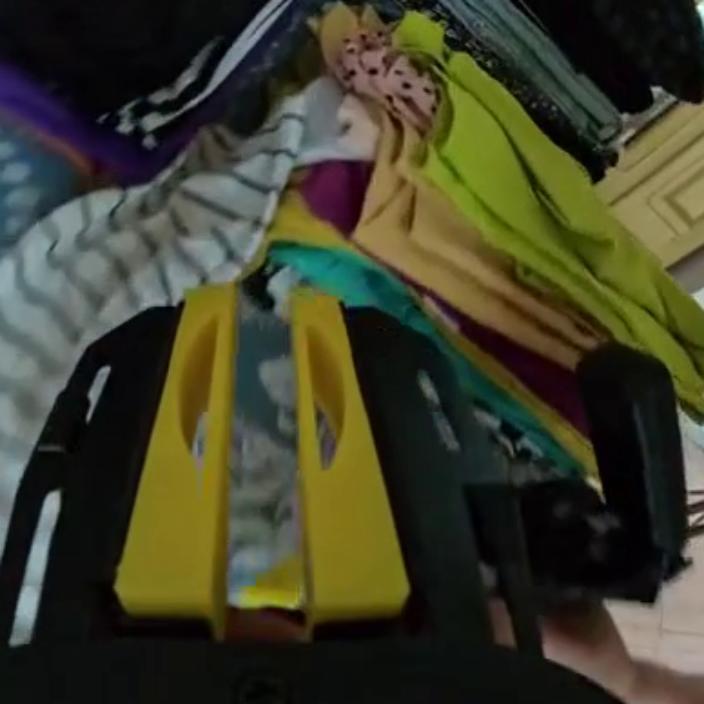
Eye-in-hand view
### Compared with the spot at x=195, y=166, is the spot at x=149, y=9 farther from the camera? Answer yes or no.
No

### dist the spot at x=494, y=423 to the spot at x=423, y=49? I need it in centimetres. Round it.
39 centimetres

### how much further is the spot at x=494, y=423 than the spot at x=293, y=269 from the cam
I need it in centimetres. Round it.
9 centimetres

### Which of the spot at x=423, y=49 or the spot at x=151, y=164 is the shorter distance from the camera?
The spot at x=151, y=164

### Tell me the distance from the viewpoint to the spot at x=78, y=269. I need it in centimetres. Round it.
35 centimetres

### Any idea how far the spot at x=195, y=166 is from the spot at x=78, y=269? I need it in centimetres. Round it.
14 centimetres

